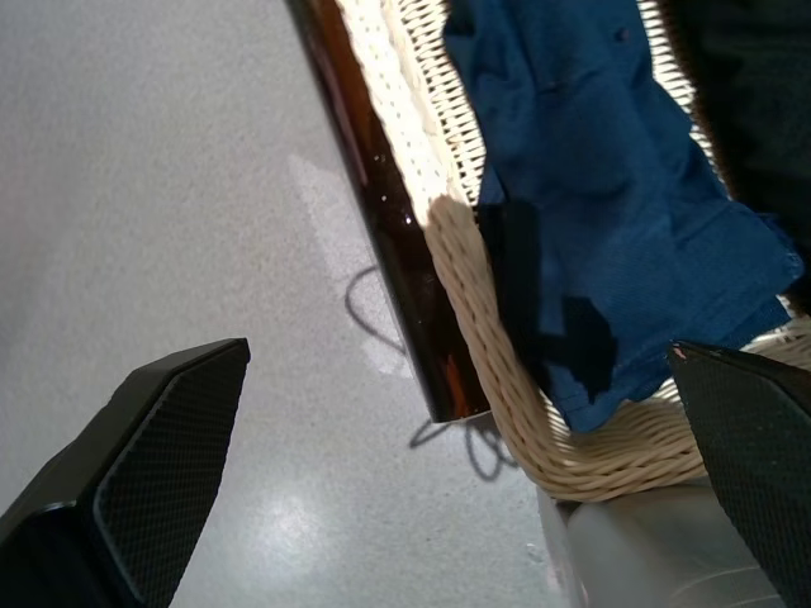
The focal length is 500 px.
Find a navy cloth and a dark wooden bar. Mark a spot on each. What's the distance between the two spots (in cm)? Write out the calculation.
Navy cloth: pixel (624, 252), depth ≈ 22.1 cm
Dark wooden bar: pixel (437, 348), depth ≈ 26.5 cm
Gap across the image ≈ 9.3 cm
Depth gap = 26.5 - 22.1 = 4.4 cm
Distance = √(gap across the image² + depth gap²) = √(9.3² + 4.4²) = 10.3 cm
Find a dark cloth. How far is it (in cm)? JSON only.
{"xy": [744, 50], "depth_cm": 23.1}
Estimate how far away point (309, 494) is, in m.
0.650
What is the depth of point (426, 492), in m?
0.627
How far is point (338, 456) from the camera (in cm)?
64.4
